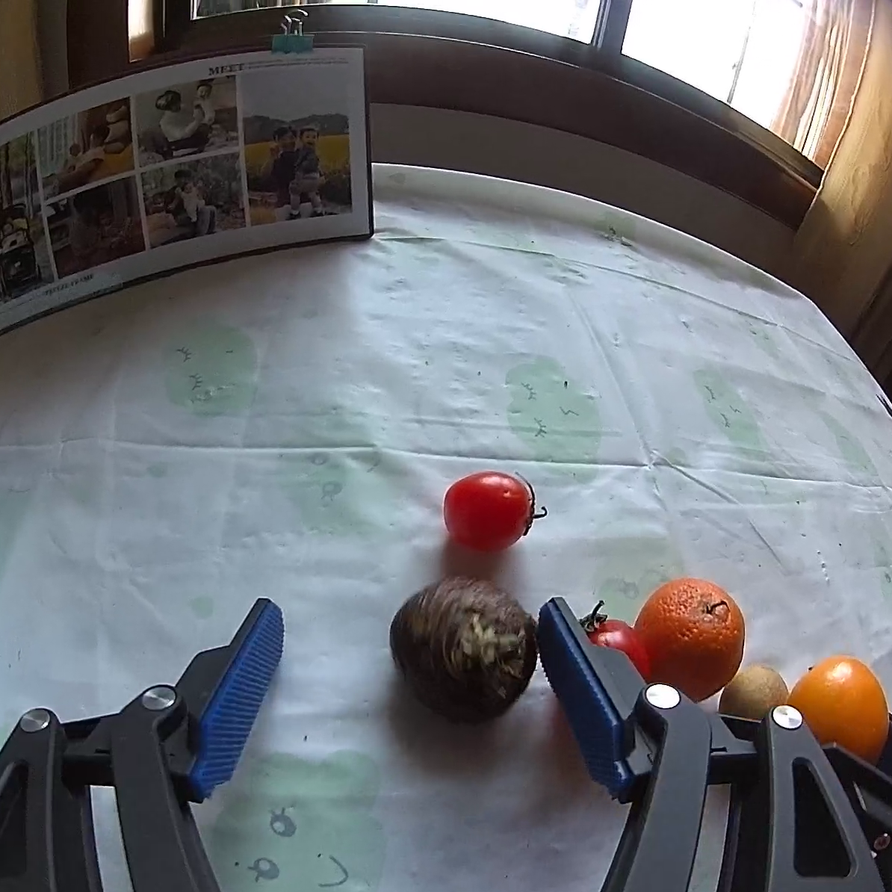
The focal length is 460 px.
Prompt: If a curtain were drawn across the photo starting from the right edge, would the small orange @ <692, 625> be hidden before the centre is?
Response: yes

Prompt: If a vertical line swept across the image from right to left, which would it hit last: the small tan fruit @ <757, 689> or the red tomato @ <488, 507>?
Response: the red tomato

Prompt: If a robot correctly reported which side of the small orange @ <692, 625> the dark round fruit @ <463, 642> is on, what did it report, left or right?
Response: left

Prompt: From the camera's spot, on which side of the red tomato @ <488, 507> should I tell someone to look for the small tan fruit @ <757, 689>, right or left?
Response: right

